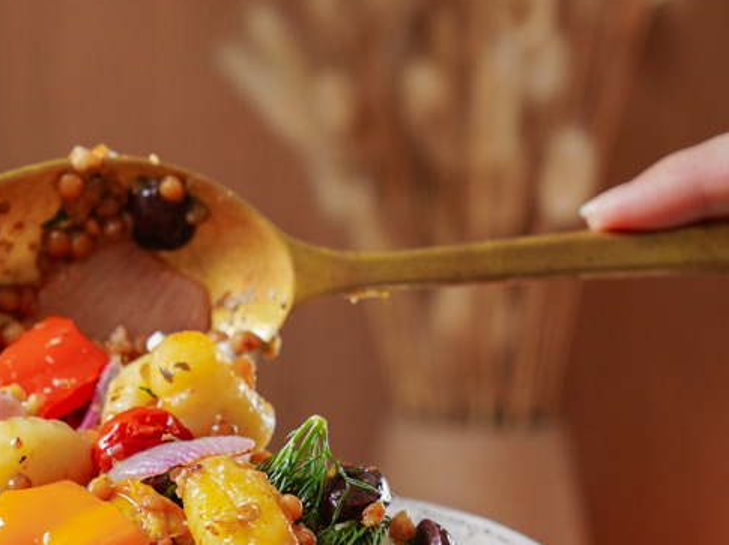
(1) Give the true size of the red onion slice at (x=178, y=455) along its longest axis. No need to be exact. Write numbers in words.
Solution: twenty-eight millimetres
